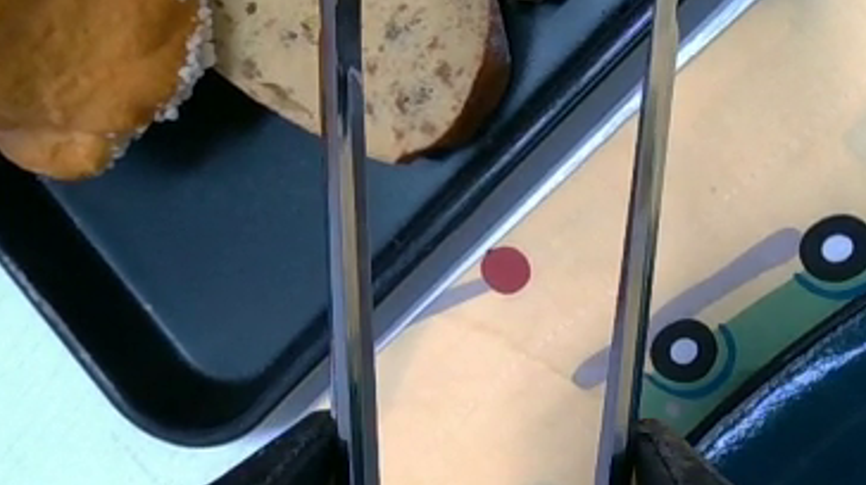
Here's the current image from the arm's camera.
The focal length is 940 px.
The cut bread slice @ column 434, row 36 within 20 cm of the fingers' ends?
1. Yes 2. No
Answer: 1. Yes
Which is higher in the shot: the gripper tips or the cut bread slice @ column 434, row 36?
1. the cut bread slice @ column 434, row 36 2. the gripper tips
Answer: 1. the cut bread slice @ column 434, row 36
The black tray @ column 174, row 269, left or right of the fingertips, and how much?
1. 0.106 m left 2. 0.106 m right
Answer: 1. 0.106 m left
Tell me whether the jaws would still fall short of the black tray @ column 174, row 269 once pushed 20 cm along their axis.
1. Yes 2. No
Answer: 2. No
